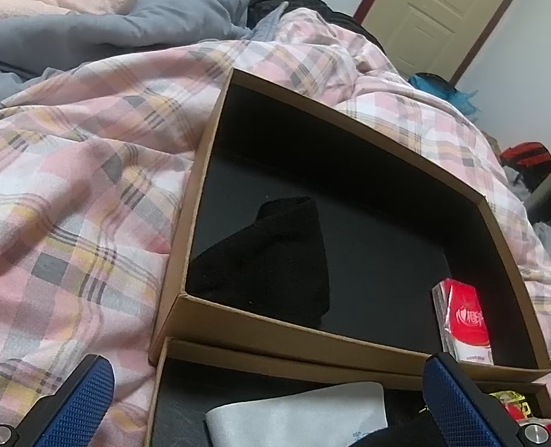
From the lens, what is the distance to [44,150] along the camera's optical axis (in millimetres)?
179

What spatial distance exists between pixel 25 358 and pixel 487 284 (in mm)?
403

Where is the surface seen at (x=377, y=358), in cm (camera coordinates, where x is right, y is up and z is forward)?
(5.3, -6.9, 17.4)

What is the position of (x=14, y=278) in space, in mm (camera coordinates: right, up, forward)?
(-112, -21, 126)

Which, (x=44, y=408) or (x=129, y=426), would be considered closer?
(x=44, y=408)

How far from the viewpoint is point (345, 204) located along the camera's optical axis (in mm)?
375

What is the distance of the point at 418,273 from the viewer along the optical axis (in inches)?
14.17

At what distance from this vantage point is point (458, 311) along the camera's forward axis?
32.5 centimetres

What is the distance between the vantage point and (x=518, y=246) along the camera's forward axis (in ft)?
1.32

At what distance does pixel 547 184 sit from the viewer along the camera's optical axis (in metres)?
1.07

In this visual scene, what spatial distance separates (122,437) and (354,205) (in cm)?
31.4

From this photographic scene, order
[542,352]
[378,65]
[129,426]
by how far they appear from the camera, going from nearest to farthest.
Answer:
[129,426] → [542,352] → [378,65]

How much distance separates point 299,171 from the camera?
36.2 centimetres

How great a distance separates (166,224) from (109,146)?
0.07 meters

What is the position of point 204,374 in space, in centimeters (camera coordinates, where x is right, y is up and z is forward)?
(-3.7, -7.8, 17.6)

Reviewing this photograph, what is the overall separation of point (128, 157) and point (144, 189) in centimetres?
2.5

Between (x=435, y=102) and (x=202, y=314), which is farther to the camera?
(x=435, y=102)

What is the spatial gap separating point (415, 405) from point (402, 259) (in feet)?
0.56

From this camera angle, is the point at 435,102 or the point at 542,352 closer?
the point at 542,352

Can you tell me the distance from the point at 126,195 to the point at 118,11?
288 mm

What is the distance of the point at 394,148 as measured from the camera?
34.4cm

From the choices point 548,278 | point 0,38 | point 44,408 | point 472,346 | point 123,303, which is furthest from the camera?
point 548,278

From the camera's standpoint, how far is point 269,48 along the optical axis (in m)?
0.39
